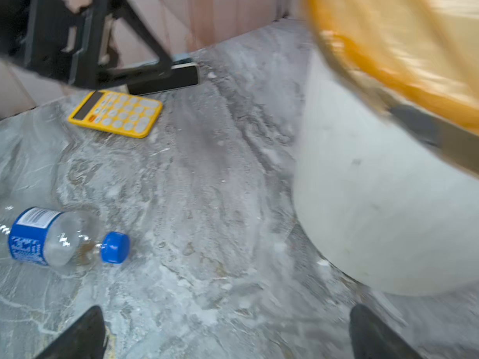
Rotating the image by a half turn, which half holds the yellow calculator, left or right? right
If this photo were rotated 90 degrees counterclockwise, would the yellow calculator end up nearer the top or bottom? bottom
